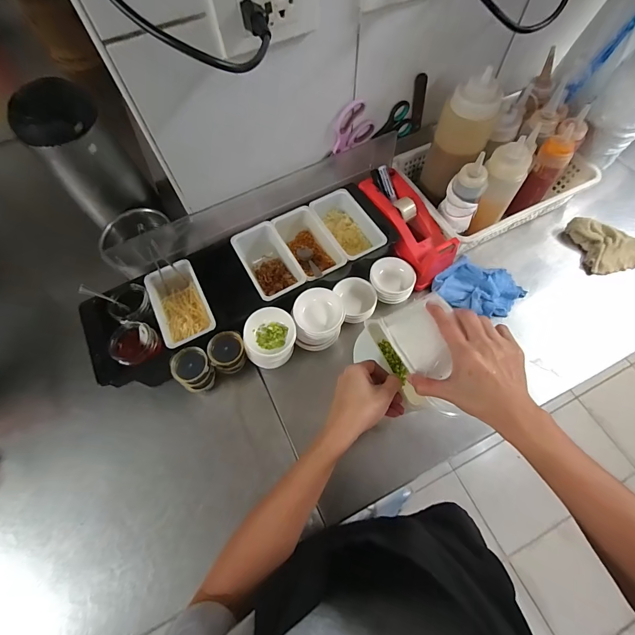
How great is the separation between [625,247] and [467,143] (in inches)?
14.21

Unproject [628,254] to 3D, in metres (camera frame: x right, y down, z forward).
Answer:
(0.556, -0.113, 0.585)

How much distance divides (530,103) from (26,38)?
5.294 ft

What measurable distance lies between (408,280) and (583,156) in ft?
1.294

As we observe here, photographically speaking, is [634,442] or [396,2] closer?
[396,2]

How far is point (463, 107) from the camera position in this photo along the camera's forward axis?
47.3 cm

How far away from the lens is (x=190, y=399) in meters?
0.532

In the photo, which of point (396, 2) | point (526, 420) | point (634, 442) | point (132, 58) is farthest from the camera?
point (634, 442)

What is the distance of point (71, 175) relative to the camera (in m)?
0.522

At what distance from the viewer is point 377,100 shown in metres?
0.521

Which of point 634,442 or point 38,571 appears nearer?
point 38,571

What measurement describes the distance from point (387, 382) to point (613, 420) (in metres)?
1.428

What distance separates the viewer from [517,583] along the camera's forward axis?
1.068 meters

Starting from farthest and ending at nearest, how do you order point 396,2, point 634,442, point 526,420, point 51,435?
point 634,442, point 51,435, point 396,2, point 526,420

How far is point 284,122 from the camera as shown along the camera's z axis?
49.4 cm

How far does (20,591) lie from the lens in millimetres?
420

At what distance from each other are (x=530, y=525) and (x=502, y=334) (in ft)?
3.617

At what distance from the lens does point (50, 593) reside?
42.0 centimetres

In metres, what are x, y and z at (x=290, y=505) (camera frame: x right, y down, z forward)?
(-0.028, 0.190, 0.331)

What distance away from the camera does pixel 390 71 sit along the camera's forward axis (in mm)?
494

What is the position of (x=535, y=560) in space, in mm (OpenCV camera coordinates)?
(696, 778, 1041)

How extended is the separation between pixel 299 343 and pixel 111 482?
13.44 inches

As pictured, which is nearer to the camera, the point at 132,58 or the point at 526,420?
the point at 526,420
